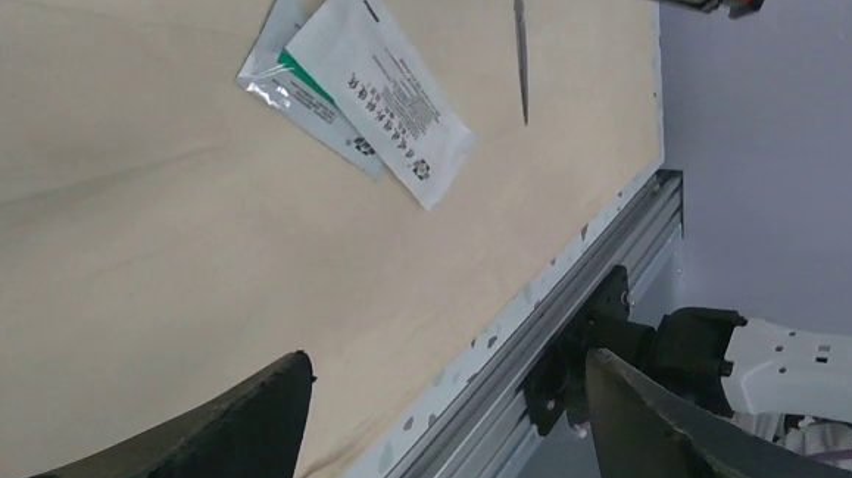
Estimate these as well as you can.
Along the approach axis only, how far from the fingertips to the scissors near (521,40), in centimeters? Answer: 30.2 cm ahead.
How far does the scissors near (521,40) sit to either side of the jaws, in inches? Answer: Probably 1.5 in right.
